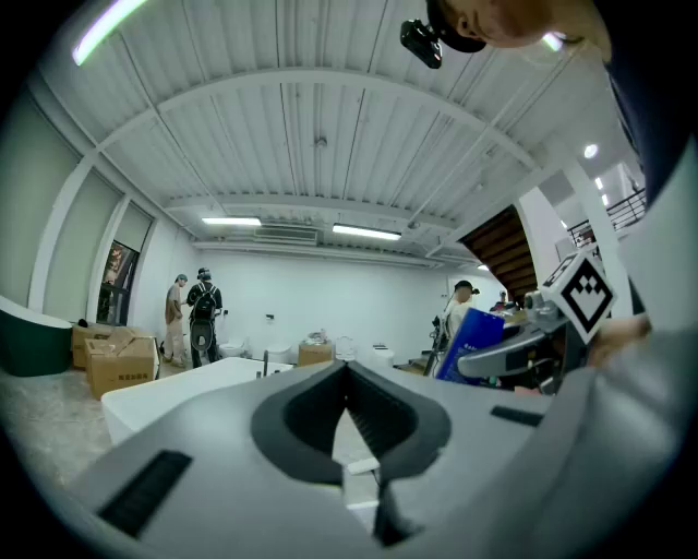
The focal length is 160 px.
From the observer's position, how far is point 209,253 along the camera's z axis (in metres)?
3.477

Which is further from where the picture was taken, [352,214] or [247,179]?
[352,214]

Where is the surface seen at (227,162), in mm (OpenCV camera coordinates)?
(-1543, -1516, 1583)

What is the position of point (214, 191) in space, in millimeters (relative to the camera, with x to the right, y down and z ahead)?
(-2144, -1418, 2055)

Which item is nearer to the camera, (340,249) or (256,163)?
(256,163)

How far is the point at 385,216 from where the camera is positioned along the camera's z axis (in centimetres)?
243.8

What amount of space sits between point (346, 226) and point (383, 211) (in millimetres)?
631

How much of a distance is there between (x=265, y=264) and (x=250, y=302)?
0.952 meters

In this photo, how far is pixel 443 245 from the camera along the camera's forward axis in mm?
3044

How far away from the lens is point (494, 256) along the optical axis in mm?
2788

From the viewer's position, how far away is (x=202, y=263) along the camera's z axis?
3383mm

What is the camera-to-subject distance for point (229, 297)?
3.334 m

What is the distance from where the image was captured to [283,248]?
3310 mm

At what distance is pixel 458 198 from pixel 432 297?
265.4 centimetres

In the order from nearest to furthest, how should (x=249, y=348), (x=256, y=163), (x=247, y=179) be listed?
(x=256, y=163) → (x=247, y=179) → (x=249, y=348)

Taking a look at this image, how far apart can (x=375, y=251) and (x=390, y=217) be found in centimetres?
132.7

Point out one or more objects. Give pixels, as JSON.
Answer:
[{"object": "tub", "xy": [187, 388]}]

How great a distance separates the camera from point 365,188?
216.1 cm
